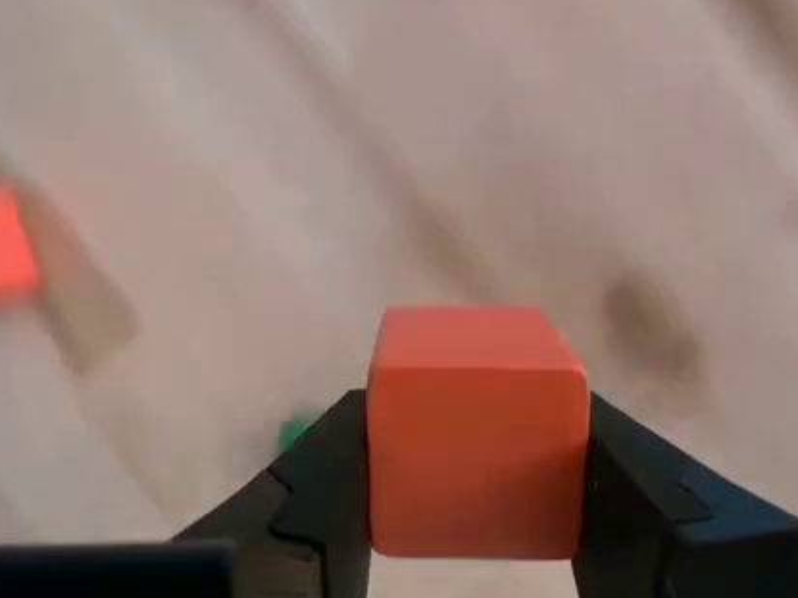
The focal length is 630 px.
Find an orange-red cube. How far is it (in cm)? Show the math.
Pixel: (477, 379)
Edge pixels: (368, 433), (589, 433)
Span in pixels = 589 − 368 = 221 px
True span ≈ 3.0 cm
Distance from the camera = focal length × true span ÷ span in pixels = 630 × 3.0 ÷ 221 = 8.6 cm
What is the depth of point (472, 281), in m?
0.177
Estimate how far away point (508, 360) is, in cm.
8.7
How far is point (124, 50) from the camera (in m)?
0.184
